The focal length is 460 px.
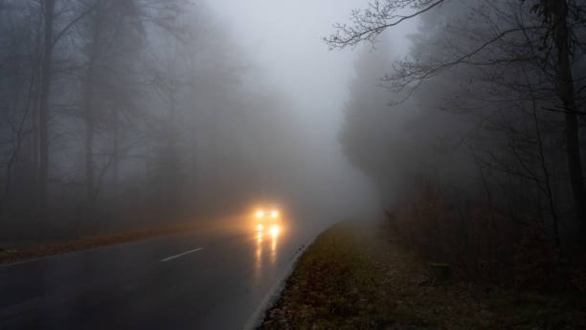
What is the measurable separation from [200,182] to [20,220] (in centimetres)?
1782

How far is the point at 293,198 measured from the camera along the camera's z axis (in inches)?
2623

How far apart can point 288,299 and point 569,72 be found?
7354 mm

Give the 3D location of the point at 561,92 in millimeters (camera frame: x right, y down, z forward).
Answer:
(5411, -1454, 9320)

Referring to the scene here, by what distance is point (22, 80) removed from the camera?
28.0 meters

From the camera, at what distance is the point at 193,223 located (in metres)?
29.2

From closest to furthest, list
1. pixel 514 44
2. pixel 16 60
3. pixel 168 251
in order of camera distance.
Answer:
1. pixel 514 44
2. pixel 168 251
3. pixel 16 60

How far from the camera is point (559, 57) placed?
28.6ft

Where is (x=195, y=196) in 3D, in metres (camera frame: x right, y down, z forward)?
(-7.00, 2.30, 33.34)

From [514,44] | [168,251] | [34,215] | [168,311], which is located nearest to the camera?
[168,311]

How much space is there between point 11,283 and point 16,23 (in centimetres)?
2479

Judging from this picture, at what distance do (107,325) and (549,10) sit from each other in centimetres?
863

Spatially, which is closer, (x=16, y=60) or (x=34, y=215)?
(x=34, y=215)

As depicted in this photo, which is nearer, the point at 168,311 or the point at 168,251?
the point at 168,311

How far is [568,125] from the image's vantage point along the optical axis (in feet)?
33.3

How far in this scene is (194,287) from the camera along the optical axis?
9.80m

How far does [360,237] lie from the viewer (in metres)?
20.9

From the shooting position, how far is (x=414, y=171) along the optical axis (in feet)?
89.4

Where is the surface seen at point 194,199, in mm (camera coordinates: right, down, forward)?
(-6998, 2419, 32844)

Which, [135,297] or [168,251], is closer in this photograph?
[135,297]

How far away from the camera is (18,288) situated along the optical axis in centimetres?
889

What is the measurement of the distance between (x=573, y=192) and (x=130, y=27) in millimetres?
23591

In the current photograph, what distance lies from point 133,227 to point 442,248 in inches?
620
